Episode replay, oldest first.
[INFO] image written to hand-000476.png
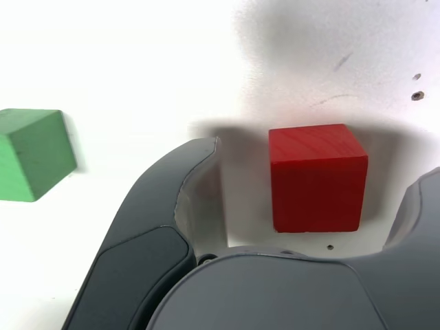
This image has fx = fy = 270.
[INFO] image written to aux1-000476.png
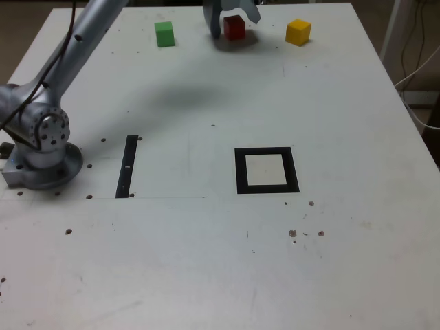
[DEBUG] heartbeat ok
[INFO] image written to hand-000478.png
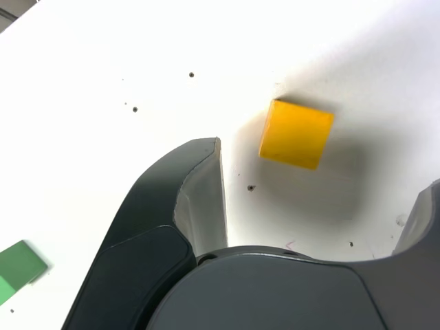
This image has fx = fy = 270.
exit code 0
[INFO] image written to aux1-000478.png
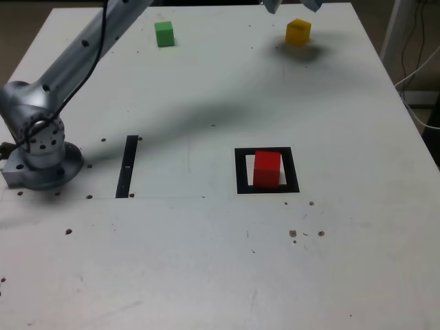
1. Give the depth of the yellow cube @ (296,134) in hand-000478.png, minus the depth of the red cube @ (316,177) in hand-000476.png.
71mm
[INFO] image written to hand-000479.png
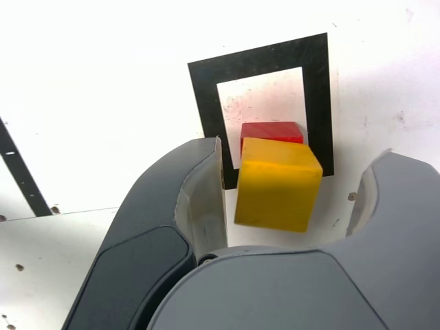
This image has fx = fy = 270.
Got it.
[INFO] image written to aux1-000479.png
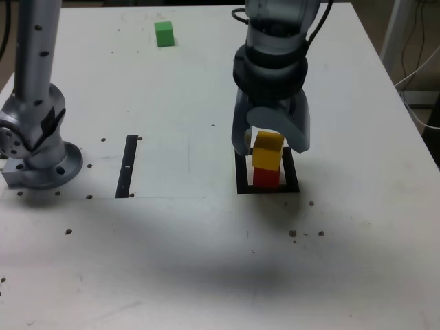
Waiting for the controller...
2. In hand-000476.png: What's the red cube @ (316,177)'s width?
about 40mm
